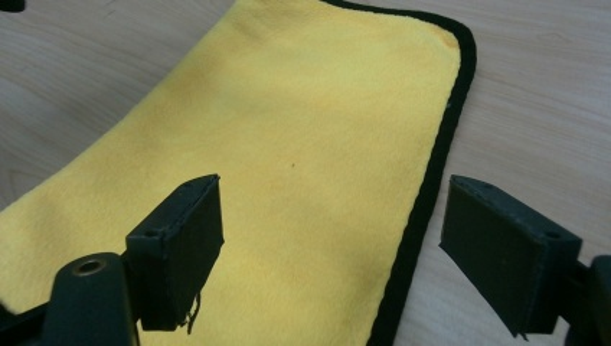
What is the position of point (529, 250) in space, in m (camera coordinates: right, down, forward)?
(0.047, 0.016, 0.066)

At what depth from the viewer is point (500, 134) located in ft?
0.617

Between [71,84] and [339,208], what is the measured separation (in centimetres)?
26.5

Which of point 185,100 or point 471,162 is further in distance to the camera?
point 185,100

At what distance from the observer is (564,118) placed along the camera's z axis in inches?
7.42

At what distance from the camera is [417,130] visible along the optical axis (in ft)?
0.634

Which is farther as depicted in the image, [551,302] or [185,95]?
[185,95]

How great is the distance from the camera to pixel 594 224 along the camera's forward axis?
0.502ft

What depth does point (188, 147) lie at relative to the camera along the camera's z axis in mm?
208

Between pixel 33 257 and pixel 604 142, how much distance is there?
12.70 inches

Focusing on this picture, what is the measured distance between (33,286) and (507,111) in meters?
0.287

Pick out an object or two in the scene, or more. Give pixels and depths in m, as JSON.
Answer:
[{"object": "cloth", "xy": [288, 94], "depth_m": 0.222}]

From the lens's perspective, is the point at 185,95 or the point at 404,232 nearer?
the point at 404,232

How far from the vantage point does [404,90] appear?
21.1 cm

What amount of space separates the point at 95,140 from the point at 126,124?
0.112ft

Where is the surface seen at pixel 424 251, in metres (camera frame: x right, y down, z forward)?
(0.060, 0.040, 0.156)

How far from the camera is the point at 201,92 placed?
0.757 ft

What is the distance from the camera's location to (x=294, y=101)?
0.217 metres
